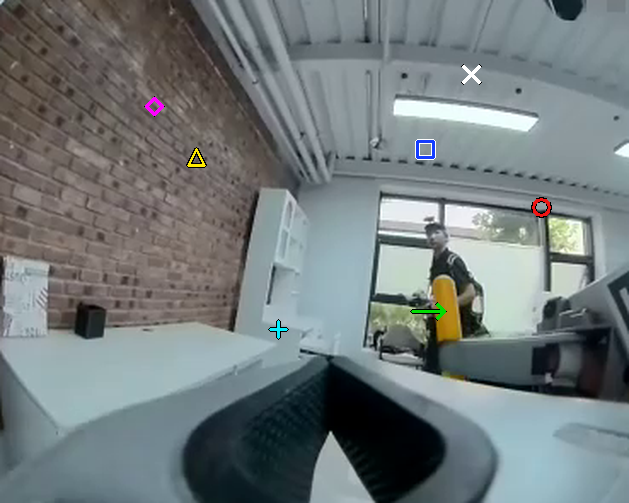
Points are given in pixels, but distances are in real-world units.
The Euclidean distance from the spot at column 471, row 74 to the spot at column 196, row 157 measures one hundred ninety-nine centimetres.
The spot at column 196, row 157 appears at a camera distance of one hundred fifty-one centimetres.
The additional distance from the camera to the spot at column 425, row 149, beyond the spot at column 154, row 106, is one hundred seventy-nine centimetres.
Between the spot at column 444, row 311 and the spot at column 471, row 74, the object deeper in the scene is the spot at column 471, row 74.
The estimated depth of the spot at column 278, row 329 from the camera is two hundred five centimetres.
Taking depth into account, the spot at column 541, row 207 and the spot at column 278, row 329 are three hundred ninety-four centimetres apart.
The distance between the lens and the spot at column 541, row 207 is three hundred two centimetres.
